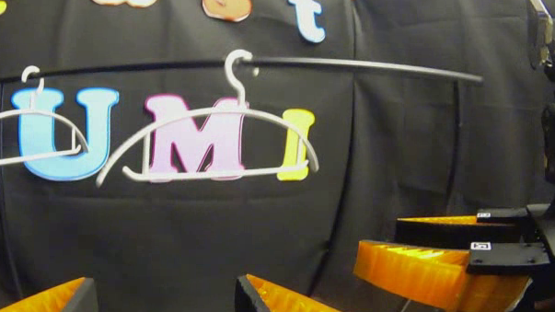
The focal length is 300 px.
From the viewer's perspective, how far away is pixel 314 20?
3.811 ft

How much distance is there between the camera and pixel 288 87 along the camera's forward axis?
3.544 feet

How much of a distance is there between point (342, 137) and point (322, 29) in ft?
1.726

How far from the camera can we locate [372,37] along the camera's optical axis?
123.6 cm

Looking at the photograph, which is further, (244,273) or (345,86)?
(345,86)

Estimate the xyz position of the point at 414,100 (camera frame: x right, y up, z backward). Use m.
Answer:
(0.552, 0.220, -1.042)

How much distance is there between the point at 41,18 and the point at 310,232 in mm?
1312

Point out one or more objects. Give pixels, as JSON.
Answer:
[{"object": "dark rail", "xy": [360, 64]}]

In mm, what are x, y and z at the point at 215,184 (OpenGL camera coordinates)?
(-199, -107, -945)

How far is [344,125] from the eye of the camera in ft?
4.098

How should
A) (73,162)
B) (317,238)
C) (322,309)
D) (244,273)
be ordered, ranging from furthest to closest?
1. (317,238)
2. (244,273)
3. (73,162)
4. (322,309)

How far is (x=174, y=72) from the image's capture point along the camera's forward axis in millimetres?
851

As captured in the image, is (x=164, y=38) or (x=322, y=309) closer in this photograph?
(x=322, y=309)

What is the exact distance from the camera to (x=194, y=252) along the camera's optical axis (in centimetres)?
90.9

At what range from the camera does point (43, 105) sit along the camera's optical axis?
632 mm

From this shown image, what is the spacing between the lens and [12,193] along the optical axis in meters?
0.578

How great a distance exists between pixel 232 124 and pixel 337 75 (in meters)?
0.550

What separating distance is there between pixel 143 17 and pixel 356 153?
3.294 feet
